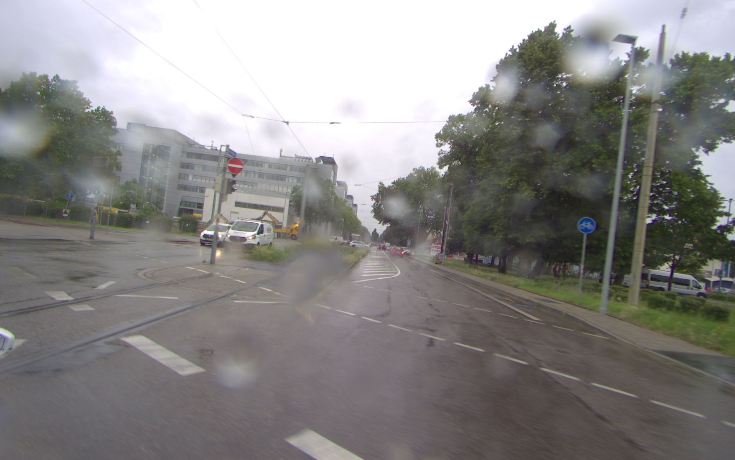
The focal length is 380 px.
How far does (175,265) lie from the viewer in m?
12.4

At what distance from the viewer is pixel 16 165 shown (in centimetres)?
3940

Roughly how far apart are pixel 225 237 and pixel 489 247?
77.4ft

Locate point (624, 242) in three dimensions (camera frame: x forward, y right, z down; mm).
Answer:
(29533, 19925, 160)

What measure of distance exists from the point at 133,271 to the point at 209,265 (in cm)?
376

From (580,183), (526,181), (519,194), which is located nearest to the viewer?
(519,194)

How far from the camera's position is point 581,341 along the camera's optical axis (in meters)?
8.38

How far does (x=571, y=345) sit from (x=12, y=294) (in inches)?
396

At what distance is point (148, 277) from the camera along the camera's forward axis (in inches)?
357

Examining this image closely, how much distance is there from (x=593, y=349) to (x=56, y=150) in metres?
56.6

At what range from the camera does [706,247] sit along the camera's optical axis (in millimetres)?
30865

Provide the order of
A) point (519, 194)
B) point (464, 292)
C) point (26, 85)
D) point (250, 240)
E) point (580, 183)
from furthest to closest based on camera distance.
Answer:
1. point (26, 85)
2. point (580, 183)
3. point (519, 194)
4. point (250, 240)
5. point (464, 292)

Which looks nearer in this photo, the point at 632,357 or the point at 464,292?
the point at 632,357

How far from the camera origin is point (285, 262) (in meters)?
18.4

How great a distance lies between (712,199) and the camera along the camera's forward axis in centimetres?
2645

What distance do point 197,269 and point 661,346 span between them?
1272 cm

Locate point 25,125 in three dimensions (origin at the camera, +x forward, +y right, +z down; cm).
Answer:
(4121, -3746, -1201)

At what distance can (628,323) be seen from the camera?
11100mm

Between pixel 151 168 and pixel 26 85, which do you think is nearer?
pixel 151 168

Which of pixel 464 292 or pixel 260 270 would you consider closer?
pixel 260 270

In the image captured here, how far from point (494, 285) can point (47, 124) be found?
1980 inches

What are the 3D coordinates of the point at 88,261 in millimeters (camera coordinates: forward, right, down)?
(10721, -7977, 582)

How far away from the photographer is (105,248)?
606 inches
